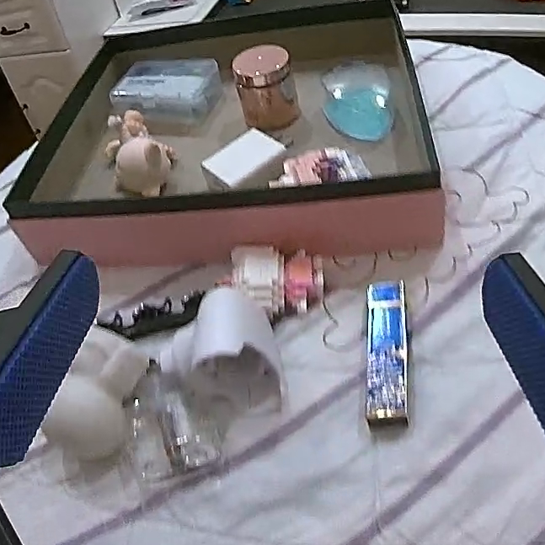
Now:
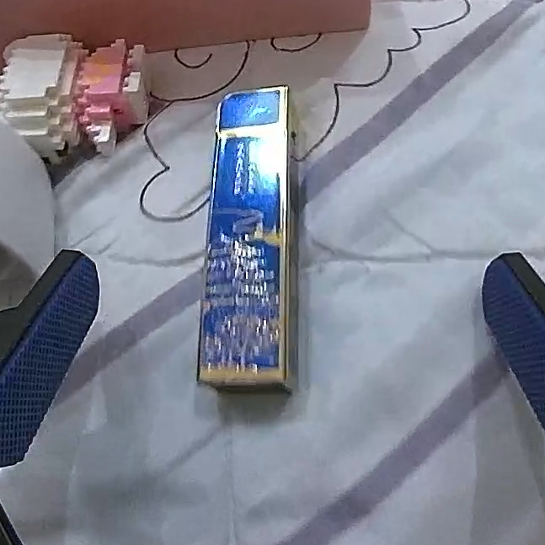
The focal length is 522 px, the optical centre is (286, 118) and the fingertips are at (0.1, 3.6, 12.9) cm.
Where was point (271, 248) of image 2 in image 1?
[399, 358]
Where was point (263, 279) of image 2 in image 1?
[396, 372]
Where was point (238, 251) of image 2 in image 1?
[384, 360]
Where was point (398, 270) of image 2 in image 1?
[457, 369]
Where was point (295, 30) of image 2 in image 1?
[401, 247]
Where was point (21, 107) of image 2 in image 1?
[256, 289]
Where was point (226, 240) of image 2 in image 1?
[377, 356]
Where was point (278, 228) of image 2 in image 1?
[402, 350]
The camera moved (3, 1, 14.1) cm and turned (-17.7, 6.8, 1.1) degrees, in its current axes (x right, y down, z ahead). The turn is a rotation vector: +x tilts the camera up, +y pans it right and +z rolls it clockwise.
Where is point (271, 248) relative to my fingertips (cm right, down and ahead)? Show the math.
Match in image 1: (399, 358)
Lens distortion: too large to triangulate
Depth by eye ~ 11.5 cm
Right of the camera = (x - centre x) * depth / focal length = (271 - 286) * 11.5 / 522 = -0.3 cm
Down from the camera = (y - centre y) * depth / focal length = (248 - 118) * 11.5 / 522 = 2.9 cm
From the fingertips = (right, down, depth) - fingertips = (-0.3, 2.9, 11.5) - (0.1, 3.6, 12.9) = (-0.4, -0.7, -1.4) cm
Between the fingers? maybe
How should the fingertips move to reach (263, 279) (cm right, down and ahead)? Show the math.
Match in image 1: (396, 372)
Lens distortion: too large to triangulate
Depth by eye ~ 11.1 cm
Right of the camera = (x - centre x) * depth / focal length = (263 - 286) * 11.1 / 522 = -0.5 cm
Down from the camera = (y - centre y) * depth / focal length = (279 - 118) * 11.1 / 522 = 3.4 cm
From the fingertips = (right, down, depth) - fingertips = (-0.5, 3.4, 11.1) - (0.1, 3.6, 12.9) = (-0.6, -0.2, -1.8) cm
Between the fingers? yes
